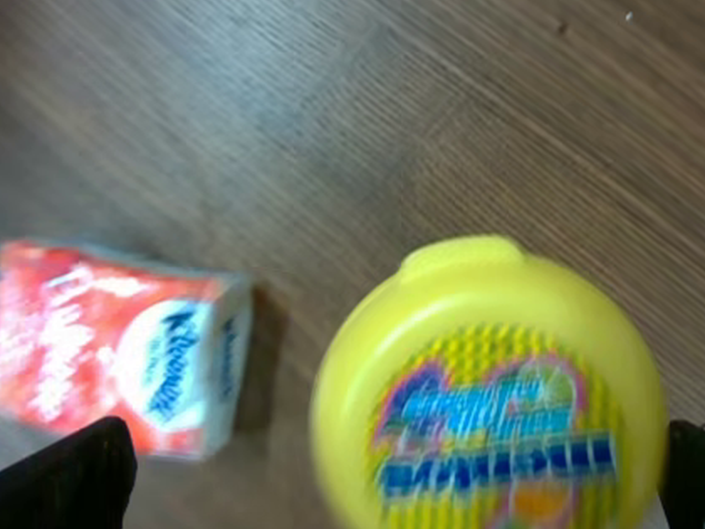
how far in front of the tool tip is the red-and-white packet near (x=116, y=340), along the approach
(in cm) Along where the gripper points, the separation between its tips and the red-and-white packet near (x=116, y=340) is 4.9 cm.
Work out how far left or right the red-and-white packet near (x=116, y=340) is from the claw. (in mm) The TCP must translate sideways to align with the red-and-white packet near (x=116, y=340), by 75 mm to the left.
